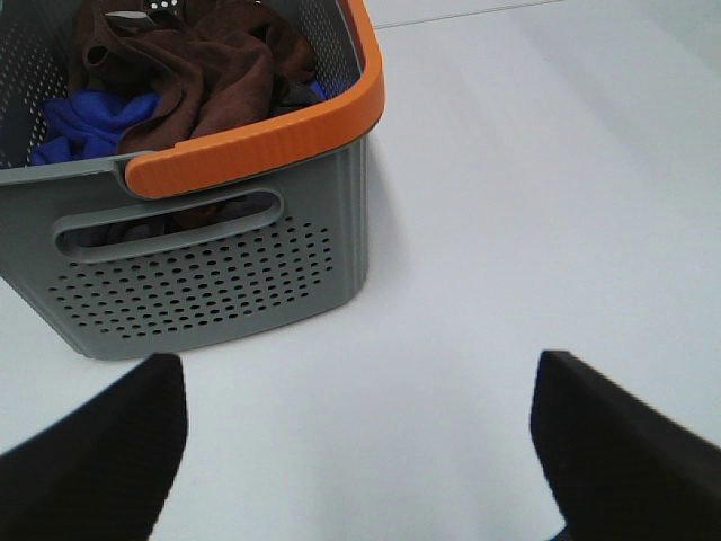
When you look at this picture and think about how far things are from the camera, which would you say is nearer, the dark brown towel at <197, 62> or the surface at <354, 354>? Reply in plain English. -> Of the dark brown towel at <197, 62> and the surface at <354, 354>, the shallower in depth is the surface at <354, 354>.
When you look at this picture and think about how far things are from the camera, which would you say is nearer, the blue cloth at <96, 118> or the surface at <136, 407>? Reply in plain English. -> Of the blue cloth at <96, 118> and the surface at <136, 407>, the shallower in depth is the surface at <136, 407>.
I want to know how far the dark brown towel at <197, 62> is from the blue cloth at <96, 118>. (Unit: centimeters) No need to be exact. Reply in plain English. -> A straight line from the dark brown towel at <197, 62> to the blue cloth at <96, 118> would be 9 cm long.
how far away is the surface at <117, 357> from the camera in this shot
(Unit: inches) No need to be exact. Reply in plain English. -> The camera sees the surface at <117, 357> at a depth of 16 in.
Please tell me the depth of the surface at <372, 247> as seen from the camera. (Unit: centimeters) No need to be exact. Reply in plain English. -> The z-distance from the camera to the surface at <372, 247> is 47 cm.
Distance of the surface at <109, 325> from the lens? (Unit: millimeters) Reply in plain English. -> Looking through the camera, the surface at <109, 325> is about 365 mm away.
